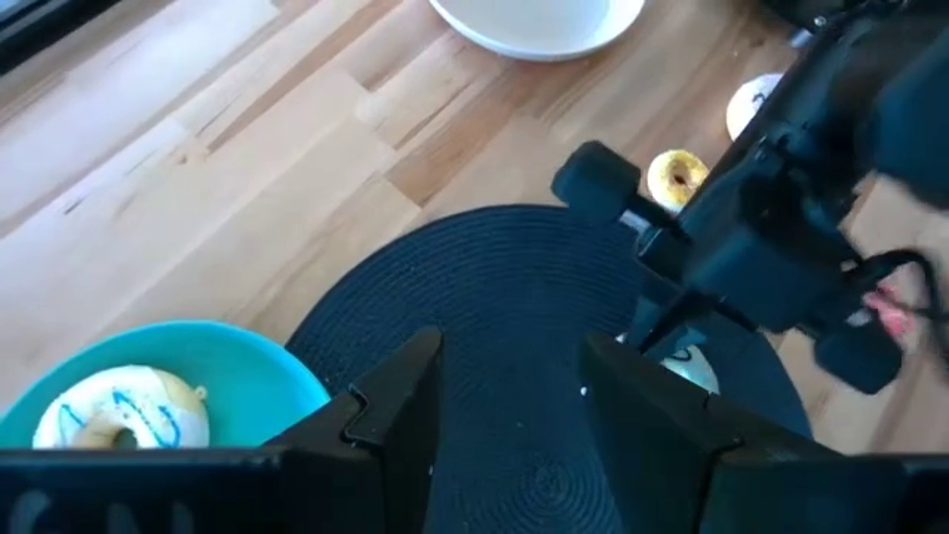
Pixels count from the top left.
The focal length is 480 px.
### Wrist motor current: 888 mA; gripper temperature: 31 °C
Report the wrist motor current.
The wrist motor current is 888 mA.

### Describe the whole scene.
A wooden tabletop holds a round dark woven placemat, a teal bowl with a donut in it, and a white dish near the top edge. Black gripper jaws reach in from the bottom, and another dark robotic arm extends in from the right. A few more donut-like items sit on and around the placemat near that arm.

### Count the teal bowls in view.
One teal bowl

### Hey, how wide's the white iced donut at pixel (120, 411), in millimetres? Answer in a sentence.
The white iced donut at pixel (120, 411) is roughly 37 mm across.

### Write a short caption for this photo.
Robot grippers work over a dark round placemat on a wooden table with donuts nearby.

